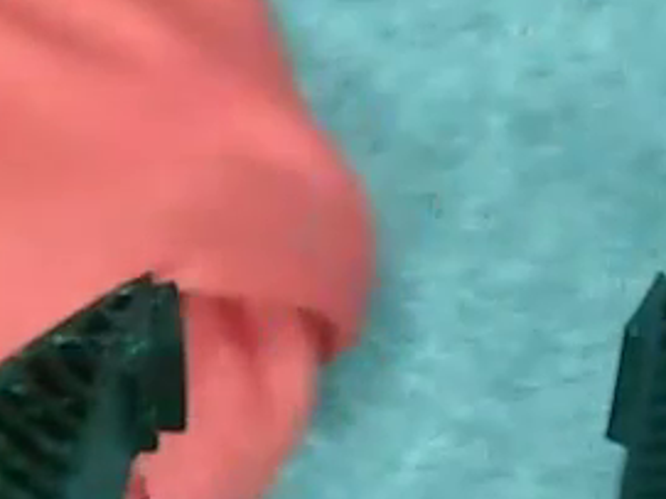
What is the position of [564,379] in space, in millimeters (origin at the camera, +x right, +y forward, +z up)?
(55, 276, -31)

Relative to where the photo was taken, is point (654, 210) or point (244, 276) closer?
point (244, 276)

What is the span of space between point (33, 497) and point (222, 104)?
0.15m

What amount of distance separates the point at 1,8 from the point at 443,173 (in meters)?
0.11

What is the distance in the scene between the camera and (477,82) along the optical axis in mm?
268

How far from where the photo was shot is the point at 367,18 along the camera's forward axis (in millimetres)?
260

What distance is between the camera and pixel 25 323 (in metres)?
0.23

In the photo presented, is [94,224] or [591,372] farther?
[591,372]

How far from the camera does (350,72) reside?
260mm

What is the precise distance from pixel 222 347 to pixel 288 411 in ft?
0.07

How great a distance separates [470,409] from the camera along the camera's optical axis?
27.1 cm

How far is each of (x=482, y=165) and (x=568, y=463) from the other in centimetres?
7.3

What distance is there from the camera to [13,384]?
10.9cm

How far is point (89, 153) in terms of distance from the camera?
23.7cm

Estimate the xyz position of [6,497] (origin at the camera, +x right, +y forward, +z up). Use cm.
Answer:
(-2.8, 9.6, -2.1)

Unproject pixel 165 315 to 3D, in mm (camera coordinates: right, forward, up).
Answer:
(-19, 128, -8)

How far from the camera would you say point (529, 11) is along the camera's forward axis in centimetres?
27.0

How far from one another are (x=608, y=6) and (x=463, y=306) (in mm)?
82

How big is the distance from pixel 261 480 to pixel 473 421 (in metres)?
0.05

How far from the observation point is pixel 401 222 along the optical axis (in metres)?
0.27
